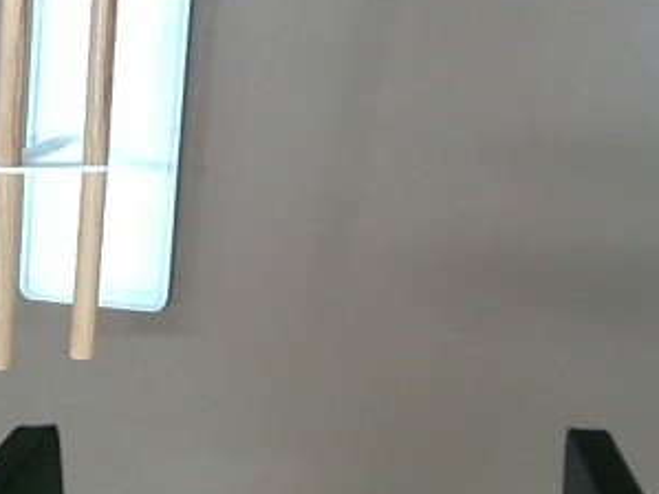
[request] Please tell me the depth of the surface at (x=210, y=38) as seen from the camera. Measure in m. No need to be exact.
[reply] In this image, the depth of the surface at (x=210, y=38) is roughly 0.59 m.
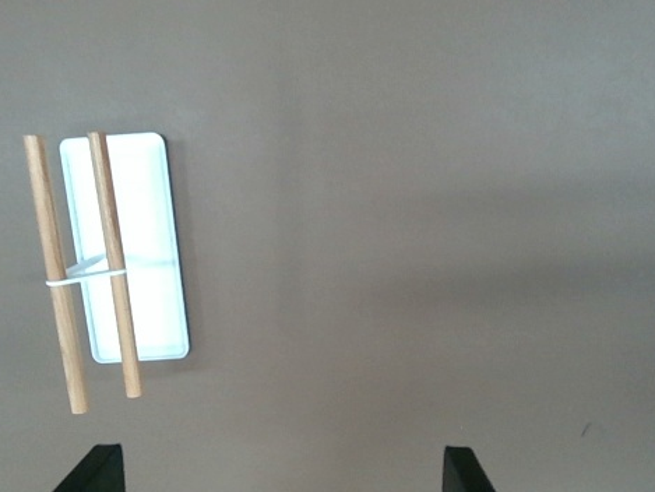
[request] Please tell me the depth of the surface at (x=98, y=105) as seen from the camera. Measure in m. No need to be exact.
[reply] In this image, the depth of the surface at (x=98, y=105) is roughly 0.56 m.
